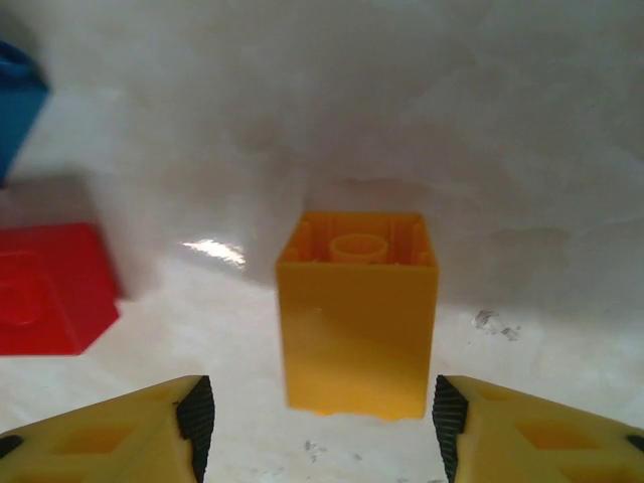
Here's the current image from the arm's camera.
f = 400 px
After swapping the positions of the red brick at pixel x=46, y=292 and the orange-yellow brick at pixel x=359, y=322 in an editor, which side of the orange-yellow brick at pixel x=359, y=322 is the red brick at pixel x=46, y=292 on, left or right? right
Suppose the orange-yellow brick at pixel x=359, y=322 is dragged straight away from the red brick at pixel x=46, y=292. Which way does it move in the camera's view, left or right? right
